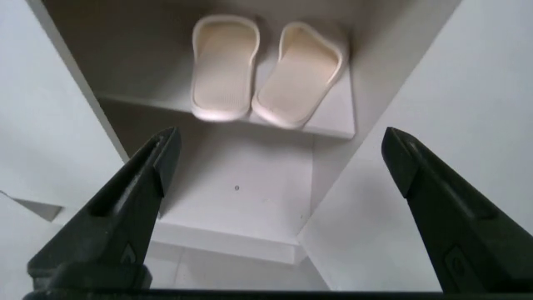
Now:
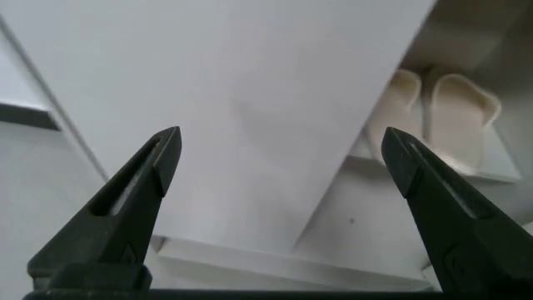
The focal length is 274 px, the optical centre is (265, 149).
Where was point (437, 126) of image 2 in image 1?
[274, 79]
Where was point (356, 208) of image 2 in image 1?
[238, 174]
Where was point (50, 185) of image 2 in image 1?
out of view
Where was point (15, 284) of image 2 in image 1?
out of view
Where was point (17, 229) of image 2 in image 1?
out of view
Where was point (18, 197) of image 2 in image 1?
out of view
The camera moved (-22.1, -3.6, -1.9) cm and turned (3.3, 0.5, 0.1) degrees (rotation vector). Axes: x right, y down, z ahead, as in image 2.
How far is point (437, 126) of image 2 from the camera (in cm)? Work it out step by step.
Same point in image 1: (274, 79)
Lens distortion: small
Corrected for the turn = (274, 79) rotated by (-3.3, -0.5, -0.1) degrees = (271, 96)
Shift in x = 271 − 437 = -166 px
Pixels from centre = 271 − 265 = 6 px
Depth = (focal length × move right − pixels from centre × move ahead) / shift = (274 × (-22.1) − 6 × (-1.9)) / (-166) = (-6055.4 − (-11.4)) / (-166) = -6044 / (-166) = 36.4 cm
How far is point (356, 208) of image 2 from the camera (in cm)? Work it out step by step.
Same point in image 1: (238, 174)
Lens distortion: small
Corrected for the turn = (238, 174) rotated by (-3.3, -0.5, -0.1) degrees = (235, 190)
Shift in x = 235 − 356 = -121 px
Pixels from centre = 235 − 265 = -30 px
Depth = (focal length × move right − pixels from centre × move ahead) / shift = (274 × (-22.1) − (-30) × (-1.9)) / (-121) = (-6055.4 − 57) / (-121) = -6112.4 / (-121) = 50.5 cm
